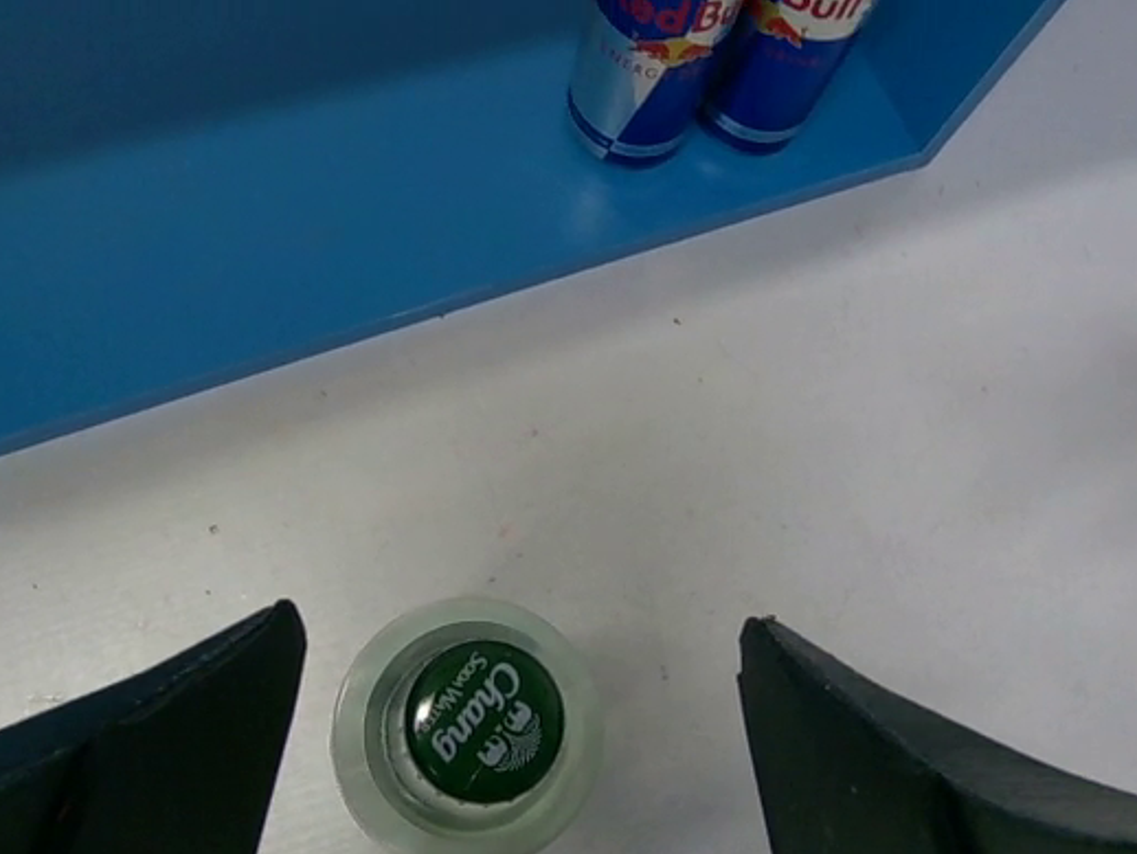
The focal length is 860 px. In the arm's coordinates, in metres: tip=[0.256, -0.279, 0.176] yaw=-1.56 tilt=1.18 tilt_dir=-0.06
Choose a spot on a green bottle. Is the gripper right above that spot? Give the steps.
Green bottle: pixel (470, 727)
Going straight down, the gripper lands at: (518, 632)
Offset right in the picture ≈ -0.008 m
Offset up in the picture ≈ -0.017 m
Picture right, in the arm's axes = (cos(yaw), sin(yaw)) = (cos(-1.56), sin(-1.56)) = (0.011, -1.000)
Picture up, in the arm's axes = (-sin(yaw), cos(yaw)) = (1.000, 0.011)
Move = offset right × picture right + offset up × picture up = -0.008 × (0.011, -1.000) + (-0.017) × (1.000, 0.011) = (-0.017, 0.008) m
Target = tip + move = (0.256, -0.279) + (-0.017, 0.008) = (0.239, -0.271) m
Distance to move = √((-0.017)² + 0.008²) = 0.019 m
Lined up (within 0.02 m)? 0.019 < 0.02, so yes
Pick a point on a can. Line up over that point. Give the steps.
Can: pixel (639, 75)
Going straight down, the gripper lands at: (518, 632)
Offset right in the picture ≈ 0.050 m
Offset up in the picture ≈ 0.221 m
Picture right, in the arm's axes = (cos(yaw), sin(yaw)) = (cos(-1.56), sin(-1.56)) = (0.011, -1.000)
Picture up, in the arm's axes = (-sin(yaw), cos(yaw)) = (1.000, 0.011)
Move = offset right × picture right + offset up × picture up = 0.050 × (0.011, -1.000) + 0.221 × (1.000, 0.011) = (0.222, -0.048) m
Target = tip + move = (0.256, -0.279) + (0.222, -0.048) = (0.478, -0.327) m
Distance to move = √(0.222² + (-0.048)²) = 0.227 m
Lined up before moving (within 0.02 m)? 0.227 ≥ 0.02, so no
